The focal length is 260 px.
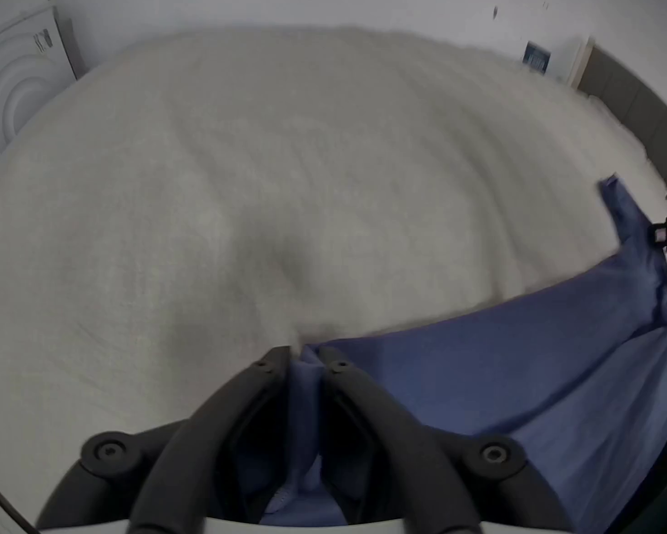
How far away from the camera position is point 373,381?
84 mm

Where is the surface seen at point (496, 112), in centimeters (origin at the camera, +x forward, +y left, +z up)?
(29.1, -25.3, 21.9)

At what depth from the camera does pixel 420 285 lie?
5.85 inches

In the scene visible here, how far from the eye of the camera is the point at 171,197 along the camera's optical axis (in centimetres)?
15.8

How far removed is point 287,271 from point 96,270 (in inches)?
5.30

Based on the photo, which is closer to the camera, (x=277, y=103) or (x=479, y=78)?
(x=277, y=103)

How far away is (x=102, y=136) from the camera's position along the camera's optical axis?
18.9 centimetres

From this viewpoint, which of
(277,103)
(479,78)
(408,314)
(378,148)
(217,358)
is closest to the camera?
(217,358)

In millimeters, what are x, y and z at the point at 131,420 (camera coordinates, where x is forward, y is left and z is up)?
(93, 102, -87)

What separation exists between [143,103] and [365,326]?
36.6 cm

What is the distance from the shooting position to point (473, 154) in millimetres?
219

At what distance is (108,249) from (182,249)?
63 mm

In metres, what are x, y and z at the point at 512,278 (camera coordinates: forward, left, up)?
(0.159, -0.129, -0.011)

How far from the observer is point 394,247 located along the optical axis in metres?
0.159

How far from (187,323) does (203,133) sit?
174 millimetres

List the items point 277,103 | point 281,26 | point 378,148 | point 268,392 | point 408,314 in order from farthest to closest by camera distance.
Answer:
point 281,26, point 277,103, point 378,148, point 408,314, point 268,392

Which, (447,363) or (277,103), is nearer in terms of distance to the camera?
(447,363)

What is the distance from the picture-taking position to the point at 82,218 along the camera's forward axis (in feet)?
0.459

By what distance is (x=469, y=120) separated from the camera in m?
0.256

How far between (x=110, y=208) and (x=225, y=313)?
13.7 cm

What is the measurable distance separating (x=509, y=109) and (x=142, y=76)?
64.4 cm

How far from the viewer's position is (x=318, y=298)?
5.48 inches

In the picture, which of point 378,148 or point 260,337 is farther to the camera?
point 378,148
